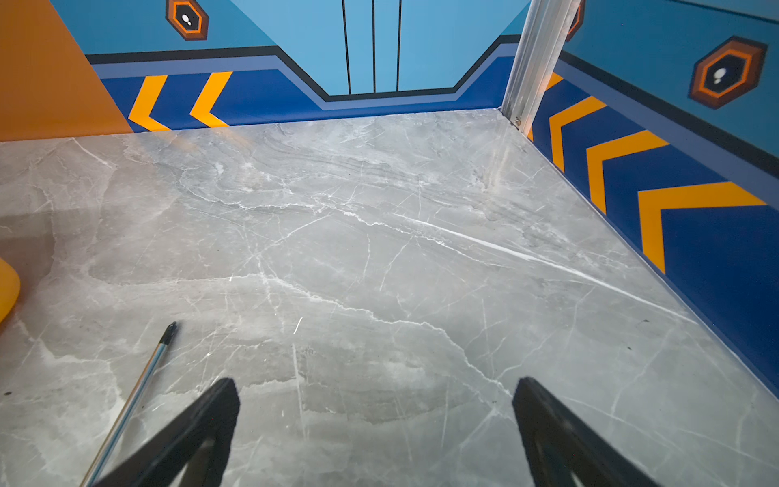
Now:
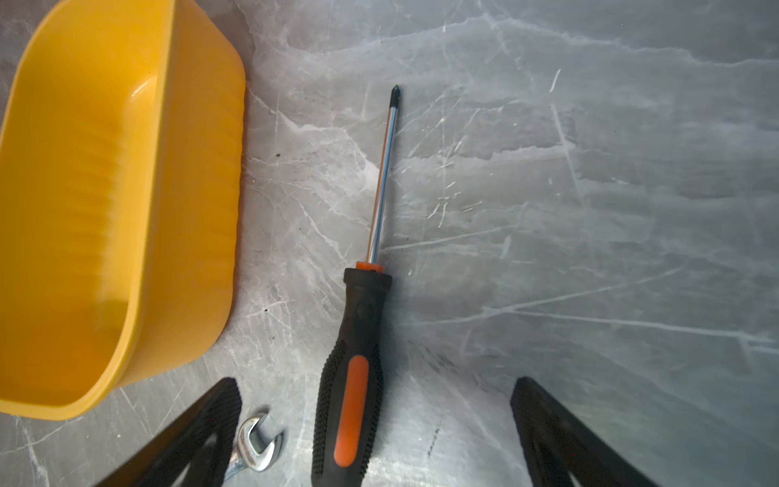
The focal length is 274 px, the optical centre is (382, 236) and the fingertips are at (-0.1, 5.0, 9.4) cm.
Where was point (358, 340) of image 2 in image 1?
out of view
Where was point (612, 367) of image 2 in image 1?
out of view
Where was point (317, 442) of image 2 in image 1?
out of view
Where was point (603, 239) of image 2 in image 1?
[315, 471]
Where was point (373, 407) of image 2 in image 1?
out of view
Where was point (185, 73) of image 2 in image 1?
out of view
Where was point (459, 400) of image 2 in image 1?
out of view
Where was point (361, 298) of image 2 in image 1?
out of view
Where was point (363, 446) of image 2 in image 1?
out of view
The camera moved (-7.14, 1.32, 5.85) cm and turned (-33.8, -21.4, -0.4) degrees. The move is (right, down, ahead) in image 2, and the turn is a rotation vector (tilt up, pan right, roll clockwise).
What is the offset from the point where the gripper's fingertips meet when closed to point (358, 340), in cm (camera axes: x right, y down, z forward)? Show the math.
Same point in image 1: out of view, so can't triangulate
Depth: about 12.8 cm
Right of the camera: about -1.1 cm
Down from the camera: about 4.5 cm
Offset = (right, down, depth) - fingertips = (-1.1, 4.5, 12.8) - (-0.1, 5.0, 9.4) = (-1.0, -0.5, 3.4) cm
Between the fingers? no
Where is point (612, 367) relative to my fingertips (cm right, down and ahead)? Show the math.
Same point in image 1: out of view, so can't triangulate
Depth: about 11.4 cm
Right of the camera: about 9.6 cm
Down from the camera: about 5.1 cm
Offset = (right, down, depth) - fingertips = (9.6, 5.1, 11.4) - (-0.1, 5.0, 9.4) = (9.7, 0.1, 2.0) cm
Between the fingers? no
